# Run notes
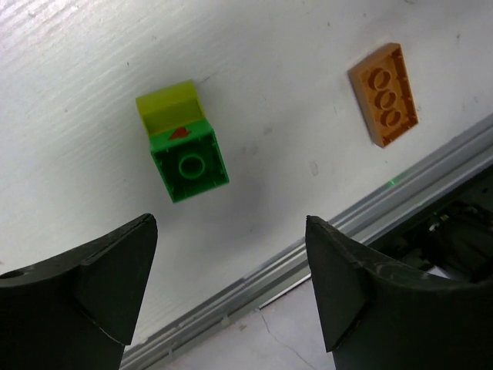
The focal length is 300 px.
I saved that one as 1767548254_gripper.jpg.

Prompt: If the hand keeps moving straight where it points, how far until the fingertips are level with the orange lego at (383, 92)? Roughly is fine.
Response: 10 cm

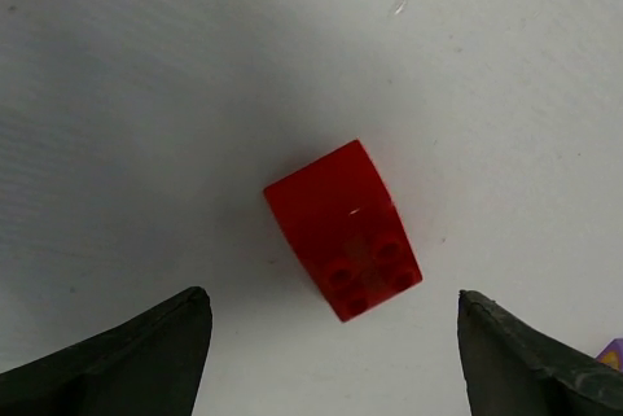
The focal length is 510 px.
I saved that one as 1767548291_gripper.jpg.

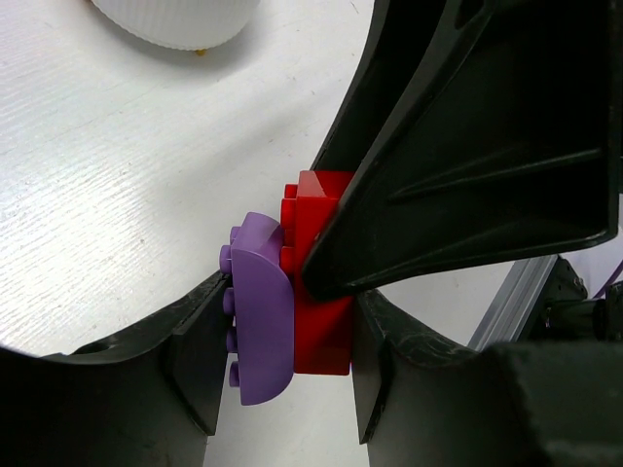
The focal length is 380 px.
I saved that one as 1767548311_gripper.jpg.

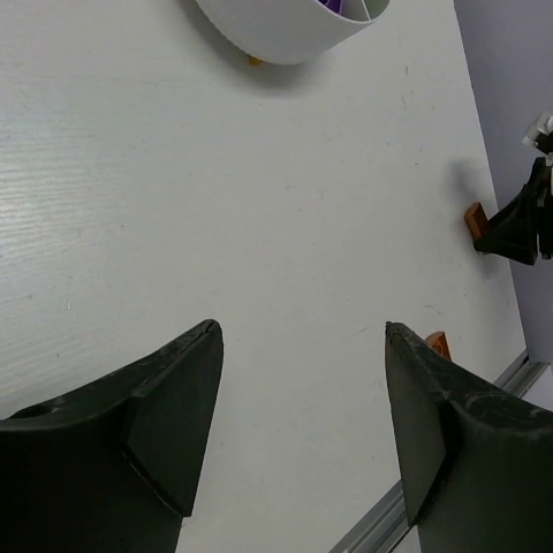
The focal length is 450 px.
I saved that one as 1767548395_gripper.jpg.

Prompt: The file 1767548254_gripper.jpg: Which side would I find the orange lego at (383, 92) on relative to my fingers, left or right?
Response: right

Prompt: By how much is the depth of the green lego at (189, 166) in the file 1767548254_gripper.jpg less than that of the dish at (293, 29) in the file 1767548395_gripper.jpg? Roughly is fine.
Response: 14 cm

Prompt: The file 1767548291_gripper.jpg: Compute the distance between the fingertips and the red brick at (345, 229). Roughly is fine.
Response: 2 cm

